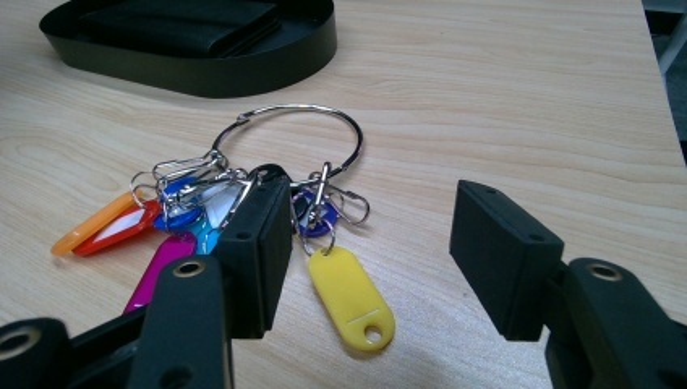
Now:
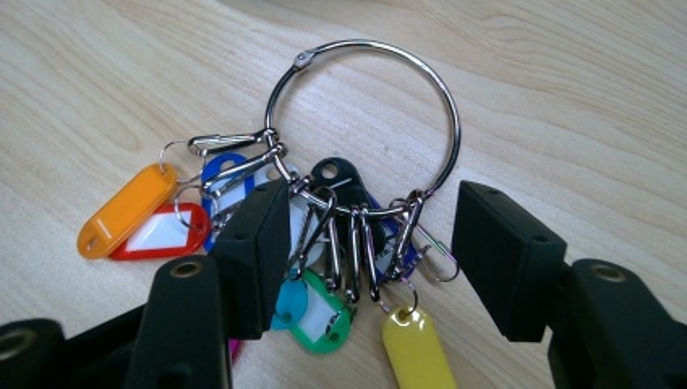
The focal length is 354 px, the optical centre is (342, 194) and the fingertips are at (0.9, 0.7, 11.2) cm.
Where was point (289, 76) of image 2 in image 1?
[232, 127]
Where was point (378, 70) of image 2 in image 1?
[300, 120]
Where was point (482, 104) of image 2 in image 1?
[379, 123]
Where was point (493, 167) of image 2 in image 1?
[393, 153]
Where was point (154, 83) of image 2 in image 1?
[138, 153]
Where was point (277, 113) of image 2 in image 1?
[223, 149]
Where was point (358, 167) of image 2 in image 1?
[287, 171]
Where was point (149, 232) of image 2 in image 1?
[111, 228]
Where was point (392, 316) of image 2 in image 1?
[316, 254]
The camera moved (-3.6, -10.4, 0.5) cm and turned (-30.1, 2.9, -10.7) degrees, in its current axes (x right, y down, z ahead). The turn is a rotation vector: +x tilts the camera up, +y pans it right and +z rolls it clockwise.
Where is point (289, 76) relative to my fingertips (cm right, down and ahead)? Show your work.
Same point in image 1: (232, 127)
Lens distortion: small
With the camera's turn undone = (232, 127) rotated by (30.1, -2.9, 10.7) degrees = (213, -147)
Disparity in y = -147 - 76 = -223 px
Pixels from centre = -147 - 194 = -341 px
Depth = (focal length * move down - pixels from centre * move ahead) / disparity = (354 * (-10.4) - (-341) * 0.5) / (-223) = (-3681.6 - (-170.5)) / (-223) = -3511.1 / (-223) = 15.7 cm
Right of the camera = (x - centre x) * depth / focal length = (289 - 342) * 15.7 / 354 = -2.4 cm
Down from the camera = (y - centre y) * depth / focal length = (76 - 194) * 15.7 / 354 = -5.2 cm
From the fingertips = (right, down, depth) - fingertips = (-2.4, -5.2, 15.7) - (0.9, 0.7, 11.2) = (-3.3, -5.9, 4.5) cm
Between the fingers? no
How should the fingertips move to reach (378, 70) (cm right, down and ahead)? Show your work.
Same point in image 1: (300, 120)
Lens distortion: small
With the camera's turn undone = (300, 120) rotated by (30.1, -2.9, 10.7) degrees = (306, -136)
Disparity in y = -136 - 70 = -206 px
Pixels from centre = -136 - 194 = -330 px
Depth = (focal length * move down - pixels from centre * move ahead) / disparity = (354 * (-10.4) - (-330) * 0.5) / (-206) = (-3681.6 - (-165)) / (-206) = -3516.6 / (-206) = 17.1 cm
Right of the camera = (x - centre x) * depth / focal length = (378 - 342) * 17.1 / 354 = 1.7 cm
Down from the camera = (y - centre y) * depth / focal length = (70 - 194) * 17.1 / 354 = -6.0 cm
From the fingertips = (right, down, depth) - fingertips = (1.7, -6.0, 17.1) - (0.9, 0.7, 11.2) = (0.8, -6.7, 5.9) cm
Between the fingers? no
